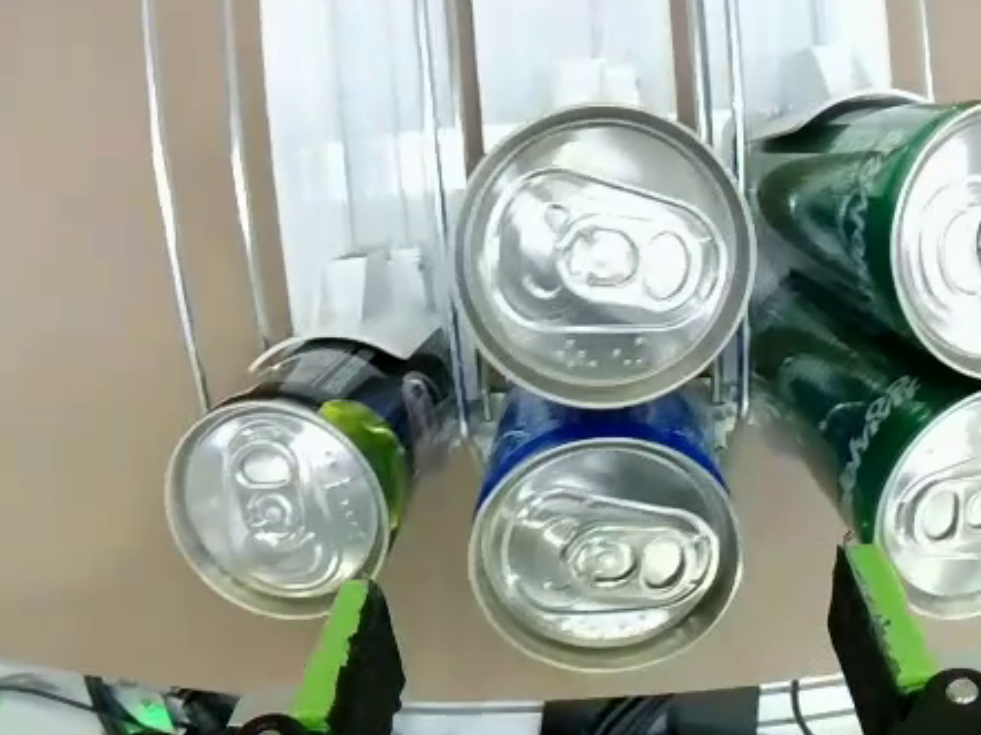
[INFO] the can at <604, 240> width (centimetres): 4.9
